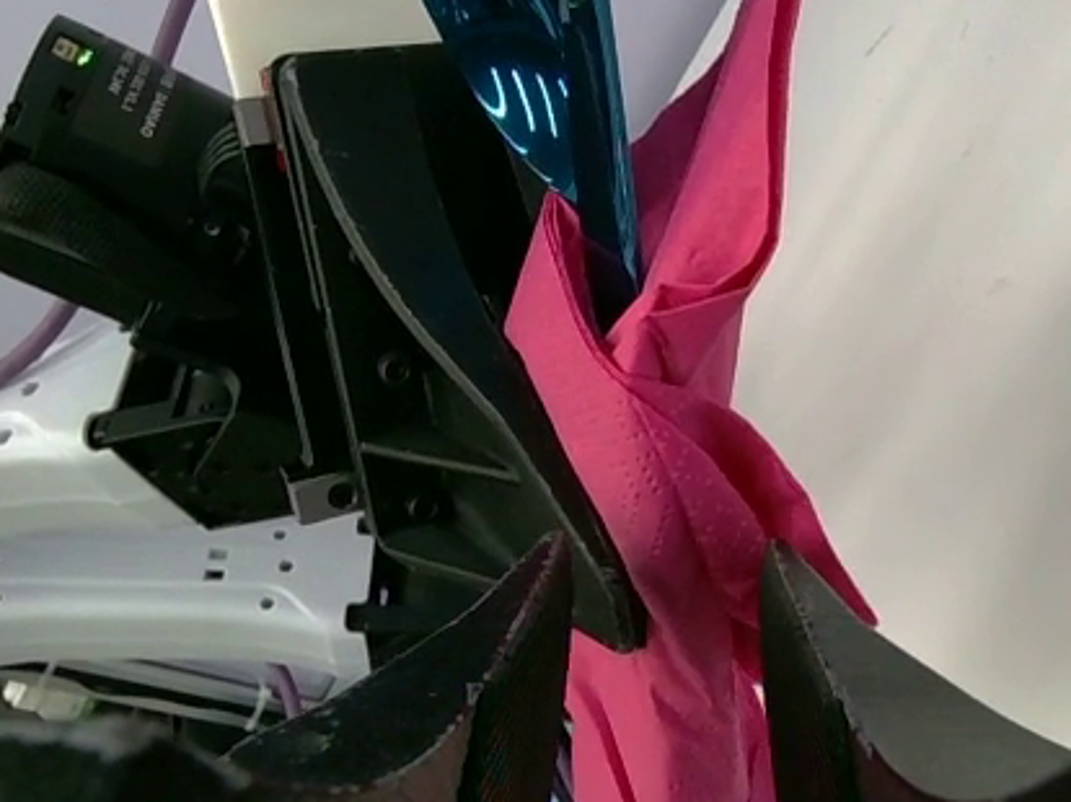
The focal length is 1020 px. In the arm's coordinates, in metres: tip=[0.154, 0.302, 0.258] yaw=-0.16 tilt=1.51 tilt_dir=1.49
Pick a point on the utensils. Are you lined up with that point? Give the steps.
Utensils: pixel (510, 16)
Going straight down, the gripper lands at: (697, 577)
Offset right in the picture ≈ 0.016 m (as if seen from straight overhead; perspective puts the point's pixel left of the landing spot)
Offset up in the picture ≈ 0.070 m
Picture right, in the arm's axes = (cos(yaw), sin(yaw)) = (cos(-0.16), sin(-0.16)) = (0.987, -0.159)
Picture up, in the arm's axes = (-sin(yaw), cos(yaw)) = (0.159, 0.987)
Move = offset right × picture right + offset up × picture up = 0.016 × (0.987, -0.159) + 0.070 × (0.159, 0.987) = (0.027, 0.067) m
New position = tip + move = (0.154, 0.302) + (0.027, 0.067) = (0.181, 0.369) m
Length of the move = √(0.027² + 0.067²) = 0.072 m
Lined up (within 0.02 m)? 0.072 ≥ 0.02, so no
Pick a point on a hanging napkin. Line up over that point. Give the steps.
Hanging napkin: pixel (679, 472)
Going straight down, the gripper lands at: (697, 577)
Offset right in the picture ≈ 0.007 m
Offset up in the picture ≈ 0.011 m
Picture right, in the arm's axes = (cos(yaw), sin(yaw)) = (cos(-0.16), sin(-0.16)) = (0.987, -0.159)
Picture up, in the arm's axes = (-sin(yaw), cos(yaw)) = (0.159, 0.987)
Move = offset right × picture right + offset up × picture up = 0.007 × (0.987, -0.159) + 0.011 × (0.159, 0.987) = (0.009, 0.010) m
New position = tip + move = (0.154, 0.302) + (0.009, 0.010) = (0.163, 0.312) m
Length of the move = √(0.009² + 0.010²) = 0.013 m
Lined up before moving (within 0.02 m)? 0.013 < 0.02, so yes
